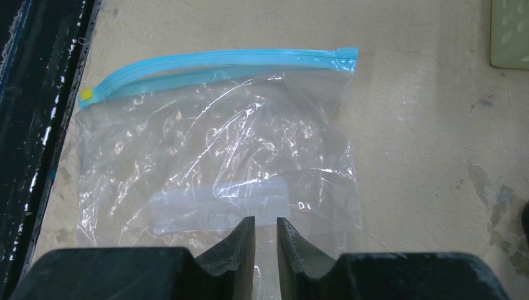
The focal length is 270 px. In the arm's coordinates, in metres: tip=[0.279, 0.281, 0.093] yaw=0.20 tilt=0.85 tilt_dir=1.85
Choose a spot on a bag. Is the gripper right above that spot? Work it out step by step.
Bag: at (212, 147)
Where the gripper would land: (275, 206)
Offset right in the image: about -0.056 m
Offset up in the image: about 0.052 m
Image right, in the arm's axes = (cos(yaw), sin(yaw)) = (cos(0.20), sin(0.20)) = (0.980, 0.199)
Image up, in the arm's axes = (-sin(yaw), cos(yaw)) = (-0.199, 0.980)
Move = offset right * image right + offset up * image up = -0.056 * (0.980, 0.199) + 0.052 * (-0.199, 0.980) = (-0.065, 0.040) m
Goal = tip + move = (0.279, 0.281) + (-0.065, 0.040) = (0.214, 0.321) m
Length of the move = sqrt((-0.065)^2 + 0.040^2) = 0.076 m
Lined up (within 0.02 m)? 0.076 >= 0.02, so no
